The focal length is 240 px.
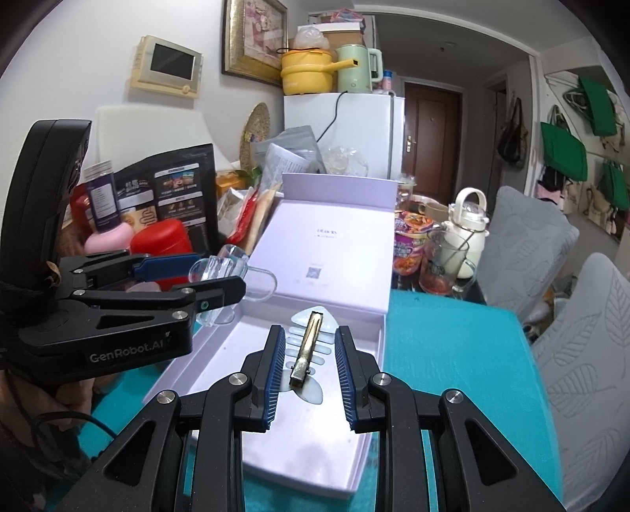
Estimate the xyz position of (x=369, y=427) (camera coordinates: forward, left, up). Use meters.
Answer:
(0.062, -0.018, -0.049)

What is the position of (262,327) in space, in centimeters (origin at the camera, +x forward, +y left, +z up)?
(35.7, 7.1, -8.8)

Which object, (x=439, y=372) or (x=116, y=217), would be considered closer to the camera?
(x=439, y=372)

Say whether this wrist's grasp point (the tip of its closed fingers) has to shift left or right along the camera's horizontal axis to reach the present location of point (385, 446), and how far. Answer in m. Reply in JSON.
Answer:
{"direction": "right", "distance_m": 0.019}

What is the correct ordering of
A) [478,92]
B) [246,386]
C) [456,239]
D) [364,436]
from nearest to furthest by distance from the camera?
[246,386] < [364,436] < [456,239] < [478,92]

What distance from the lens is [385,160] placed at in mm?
893

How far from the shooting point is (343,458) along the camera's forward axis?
19.0 cm

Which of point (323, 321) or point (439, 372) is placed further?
point (439, 372)

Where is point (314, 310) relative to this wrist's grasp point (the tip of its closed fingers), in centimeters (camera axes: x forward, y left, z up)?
(0.6, -0.2, 1.3)

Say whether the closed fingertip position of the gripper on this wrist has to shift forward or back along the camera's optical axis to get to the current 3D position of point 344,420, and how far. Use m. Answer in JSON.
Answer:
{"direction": "forward", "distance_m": 0.100}

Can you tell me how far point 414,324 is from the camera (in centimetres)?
34.7

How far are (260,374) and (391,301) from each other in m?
0.35

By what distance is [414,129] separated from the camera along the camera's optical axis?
9.864 feet

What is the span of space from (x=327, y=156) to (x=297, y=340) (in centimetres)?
67.5

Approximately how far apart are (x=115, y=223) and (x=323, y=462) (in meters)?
0.46

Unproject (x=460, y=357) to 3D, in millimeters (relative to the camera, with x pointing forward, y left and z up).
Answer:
(284, -217, -127)

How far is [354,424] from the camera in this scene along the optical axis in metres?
0.06

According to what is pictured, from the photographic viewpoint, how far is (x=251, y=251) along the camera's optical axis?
43.0cm

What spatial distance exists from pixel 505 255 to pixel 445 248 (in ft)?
1.48

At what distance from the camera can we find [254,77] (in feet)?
2.29

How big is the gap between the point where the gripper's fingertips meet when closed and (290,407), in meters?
0.17

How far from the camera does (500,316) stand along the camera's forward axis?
32.7cm

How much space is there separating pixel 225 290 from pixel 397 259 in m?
0.40

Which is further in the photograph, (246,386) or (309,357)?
(309,357)

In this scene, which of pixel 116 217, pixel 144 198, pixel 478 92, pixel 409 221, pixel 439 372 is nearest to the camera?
pixel 439 372

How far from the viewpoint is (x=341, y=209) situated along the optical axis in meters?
0.44

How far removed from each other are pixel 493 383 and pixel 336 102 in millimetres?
1014
